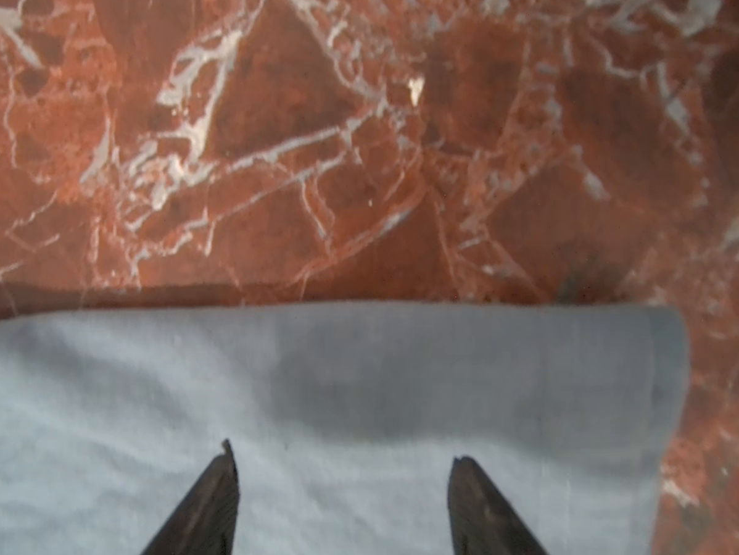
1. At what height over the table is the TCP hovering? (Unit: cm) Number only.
3
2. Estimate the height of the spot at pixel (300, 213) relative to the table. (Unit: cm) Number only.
0
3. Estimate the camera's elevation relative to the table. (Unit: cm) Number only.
12
